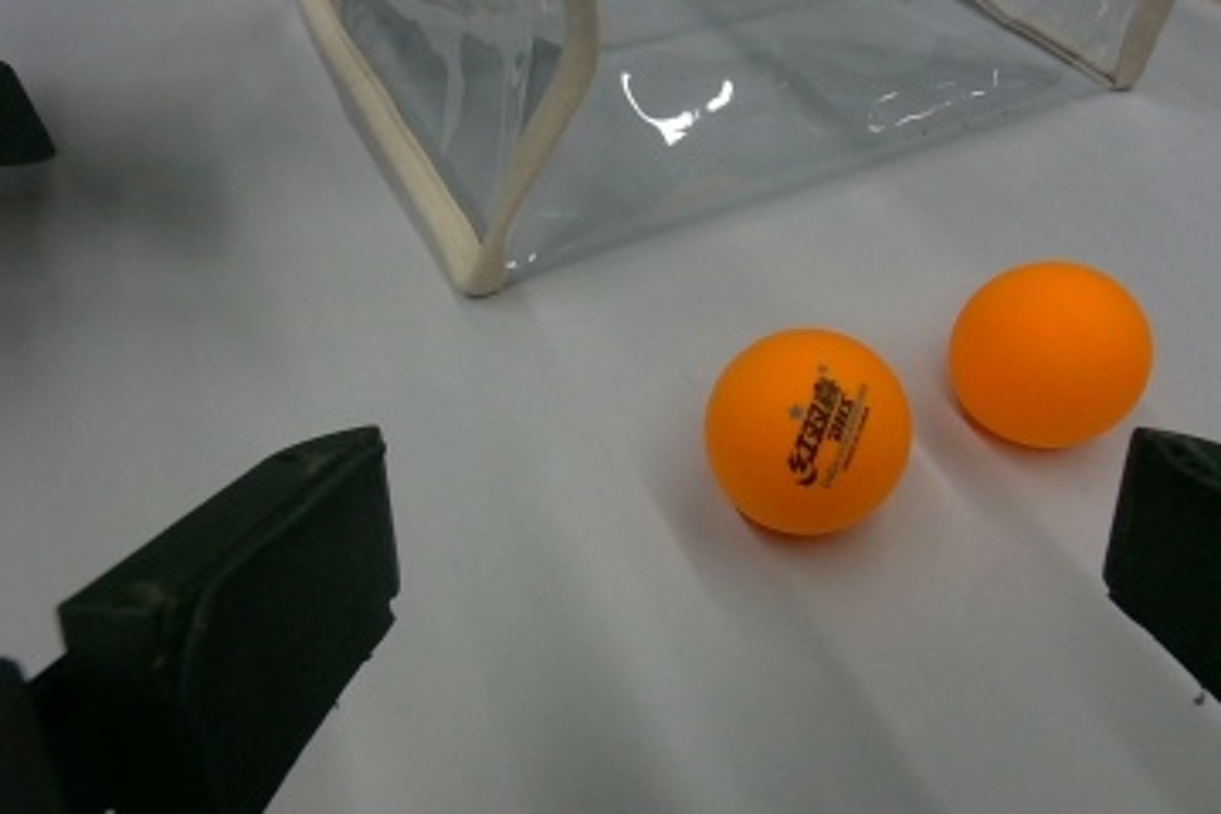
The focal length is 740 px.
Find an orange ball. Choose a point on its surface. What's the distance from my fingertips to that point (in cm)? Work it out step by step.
Where the fingertips would meet: at (745, 449), depth ≈ 11.2 cm
Orange ball: at (805, 415), depth ≈ 12.6 cm
Ahead = object depth - fingertip depth = 12.6 - 11.2 = 1.4 cm
Right of the fingertips ≈ 1.1 cm
Down from the fingertips ≈ -0.5 cm
Straight-line distance = sqrt(ahead^2 + right^2 + down^2) = sqrt(1.4^2 + 1.1^2 + (-0.5)^2) = 1.8 cm
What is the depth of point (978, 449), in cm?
16.5
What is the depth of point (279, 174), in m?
0.224
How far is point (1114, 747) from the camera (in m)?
0.127
